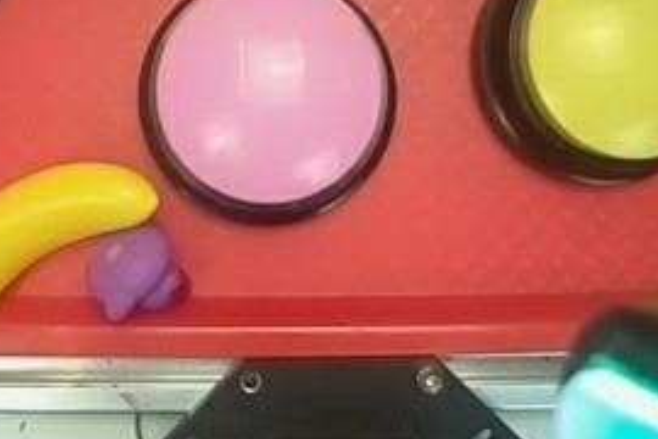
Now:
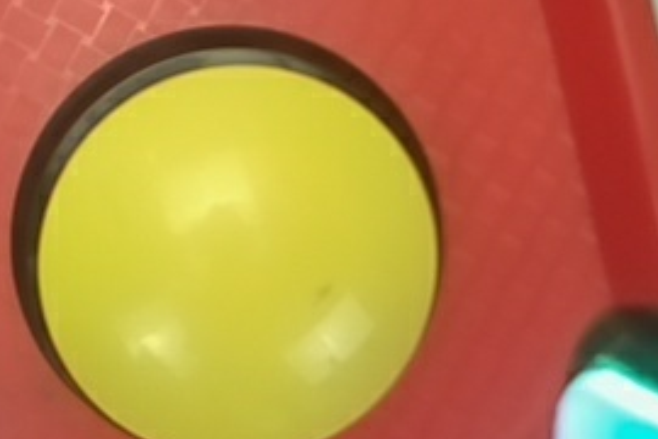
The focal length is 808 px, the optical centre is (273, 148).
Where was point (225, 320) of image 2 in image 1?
[623, 69]
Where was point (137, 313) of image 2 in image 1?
[578, 52]
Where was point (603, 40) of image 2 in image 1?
out of view
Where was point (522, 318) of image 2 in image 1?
out of view
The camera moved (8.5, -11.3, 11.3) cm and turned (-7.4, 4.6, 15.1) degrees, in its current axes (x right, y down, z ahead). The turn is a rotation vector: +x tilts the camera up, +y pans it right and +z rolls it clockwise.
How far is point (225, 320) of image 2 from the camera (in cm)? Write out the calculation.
Same point in image 1: (623, 69)
Lens distortion: small
Corrected for the turn = (623, 69) rotated by (7.4, -4.6, -15.1) degrees = (512, -114)
Parallax in y = -114 − 320 = -434 px
Pixels from centre = -114 − 148 = -262 px
Depth = (focal length × move down − pixels from centre × move ahead) ÷ parallax = (808 × (-11.3) − (-262) × 11.3) ÷ (-434) = (-9130.4 − (-2960.6)) ÷ (-434) = -6169.8 ÷ (-434) = 14.2 cm
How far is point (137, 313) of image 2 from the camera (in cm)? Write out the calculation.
Same point in image 1: (578, 52)
Lens distortion: small
Corrected for the turn = (578, 52) rotated by (7.4, -4.6, -15.1) degrees = (465, -120)
Parallax in y = -120 − 313 = -433 px
Pixels from centre = -120 − 148 = -268 px
Depth = (focal length × move down − pixels from centre × move ahead) ÷ parallax = (808 × (-11.3) − (-268) × 11.3) ÷ (-433) = (-9130.4 − (-3028.4)) ÷ (-433) = -6102 ÷ (-433) = 14.1 cm
